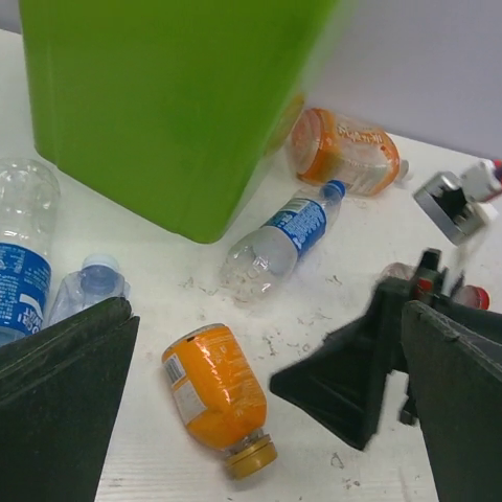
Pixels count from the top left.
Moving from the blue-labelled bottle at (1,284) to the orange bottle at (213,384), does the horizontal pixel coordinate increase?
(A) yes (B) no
A
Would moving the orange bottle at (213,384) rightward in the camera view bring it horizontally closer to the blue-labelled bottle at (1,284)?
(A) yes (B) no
B
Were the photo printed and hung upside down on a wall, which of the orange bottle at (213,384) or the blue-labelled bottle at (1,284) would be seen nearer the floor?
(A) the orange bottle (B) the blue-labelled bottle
B
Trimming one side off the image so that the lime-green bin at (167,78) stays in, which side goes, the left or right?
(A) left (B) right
B
